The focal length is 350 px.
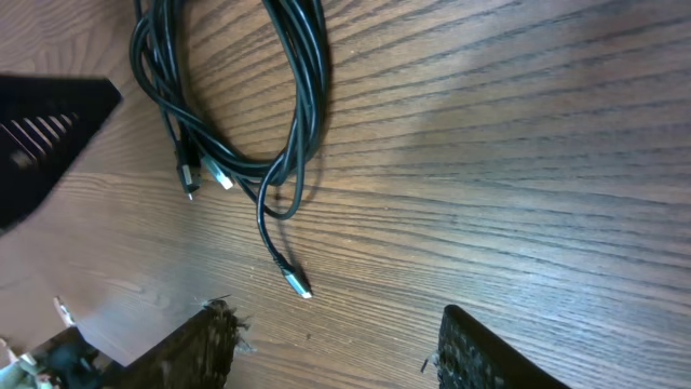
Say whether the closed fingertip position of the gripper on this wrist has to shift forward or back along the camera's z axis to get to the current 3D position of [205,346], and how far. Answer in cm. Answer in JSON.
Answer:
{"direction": "back", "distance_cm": 2.3}

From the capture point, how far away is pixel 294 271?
25.7 cm

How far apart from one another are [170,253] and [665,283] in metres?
0.385

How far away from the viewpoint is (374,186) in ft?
0.630

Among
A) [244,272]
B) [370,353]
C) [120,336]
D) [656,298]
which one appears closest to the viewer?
[656,298]

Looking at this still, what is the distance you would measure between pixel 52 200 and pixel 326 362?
1.569 ft

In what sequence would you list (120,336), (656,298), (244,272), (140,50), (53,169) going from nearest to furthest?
(656,298), (53,169), (140,50), (244,272), (120,336)

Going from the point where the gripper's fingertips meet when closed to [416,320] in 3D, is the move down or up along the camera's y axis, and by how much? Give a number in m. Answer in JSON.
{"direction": "down", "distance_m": 0.045}

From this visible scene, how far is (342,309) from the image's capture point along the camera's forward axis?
0.252 metres

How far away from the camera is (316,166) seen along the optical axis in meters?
0.208

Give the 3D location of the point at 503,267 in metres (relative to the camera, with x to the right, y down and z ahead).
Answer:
(0.079, 0.037, 0.171)

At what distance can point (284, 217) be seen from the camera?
233 millimetres

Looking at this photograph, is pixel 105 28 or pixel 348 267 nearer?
pixel 348 267

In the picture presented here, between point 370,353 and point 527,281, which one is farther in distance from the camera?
point 370,353

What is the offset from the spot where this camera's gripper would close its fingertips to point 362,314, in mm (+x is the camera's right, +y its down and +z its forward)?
(14, 50, 148)

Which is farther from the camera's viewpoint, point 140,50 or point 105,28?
point 105,28

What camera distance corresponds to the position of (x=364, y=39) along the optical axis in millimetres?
160

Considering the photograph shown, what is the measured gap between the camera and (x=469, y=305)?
19.2 centimetres

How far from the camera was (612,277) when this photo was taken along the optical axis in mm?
147

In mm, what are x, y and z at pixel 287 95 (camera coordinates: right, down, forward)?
(-31, -54, 197)

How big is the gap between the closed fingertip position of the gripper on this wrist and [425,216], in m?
0.101

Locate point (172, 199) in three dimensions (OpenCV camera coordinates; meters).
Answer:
(-0.154, 0.006, 0.316)

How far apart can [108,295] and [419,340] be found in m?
0.542

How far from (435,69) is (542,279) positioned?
0.357 feet

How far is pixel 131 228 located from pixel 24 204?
26.6 cm

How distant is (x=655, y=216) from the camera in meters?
0.130

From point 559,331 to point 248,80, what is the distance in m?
0.213
